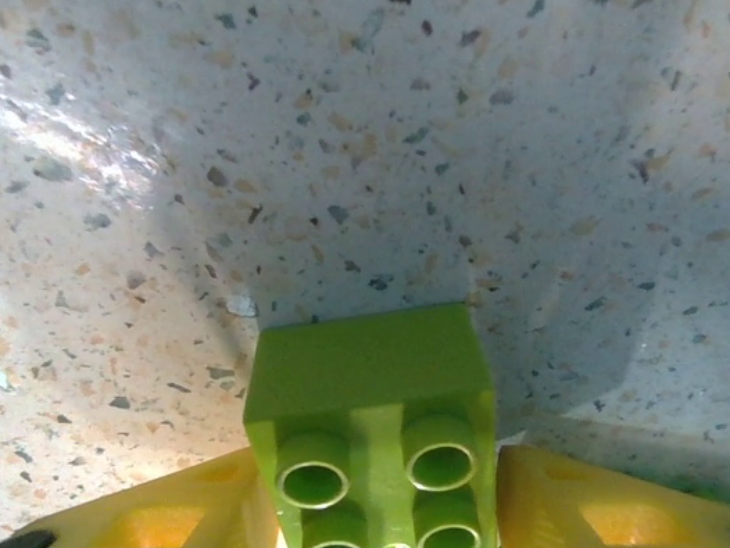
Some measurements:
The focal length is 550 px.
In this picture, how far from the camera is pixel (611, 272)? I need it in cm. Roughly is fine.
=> 8 cm.
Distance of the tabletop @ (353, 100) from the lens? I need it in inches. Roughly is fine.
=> 3 in.
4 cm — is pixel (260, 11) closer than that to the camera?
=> No.
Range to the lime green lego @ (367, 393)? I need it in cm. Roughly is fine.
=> 7 cm.
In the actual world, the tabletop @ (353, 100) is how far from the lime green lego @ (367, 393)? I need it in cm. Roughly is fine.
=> 4 cm.
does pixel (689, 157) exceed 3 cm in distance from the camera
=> Yes.
